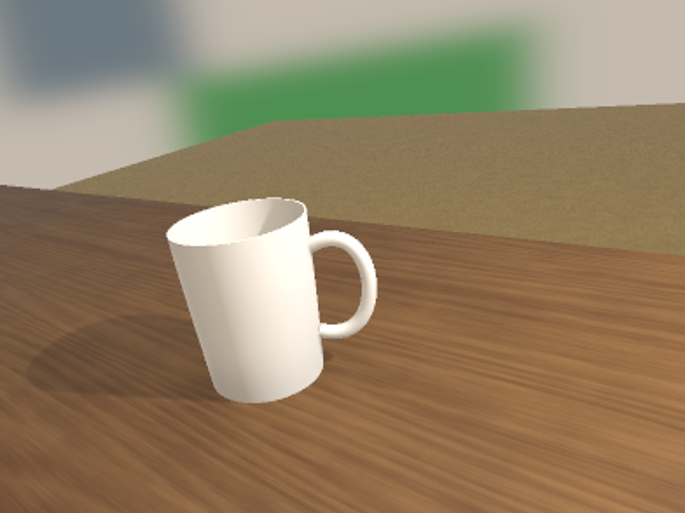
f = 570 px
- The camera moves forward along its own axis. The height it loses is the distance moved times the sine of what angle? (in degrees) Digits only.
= 21
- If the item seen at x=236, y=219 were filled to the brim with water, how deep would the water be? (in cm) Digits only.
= 10.7
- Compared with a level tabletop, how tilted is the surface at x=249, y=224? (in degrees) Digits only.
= 88
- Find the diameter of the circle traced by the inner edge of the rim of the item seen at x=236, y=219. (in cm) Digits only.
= 8.9
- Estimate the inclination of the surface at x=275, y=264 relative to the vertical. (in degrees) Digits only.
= 2
